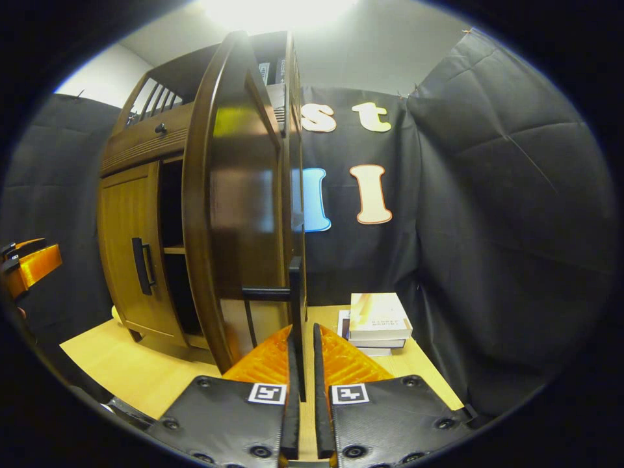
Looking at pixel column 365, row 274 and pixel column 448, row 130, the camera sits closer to pixel column 448, row 130.
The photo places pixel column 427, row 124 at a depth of eighty centimetres.
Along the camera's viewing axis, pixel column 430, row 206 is eighty-eight centimetres out.
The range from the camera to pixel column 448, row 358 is sixty centimetres.
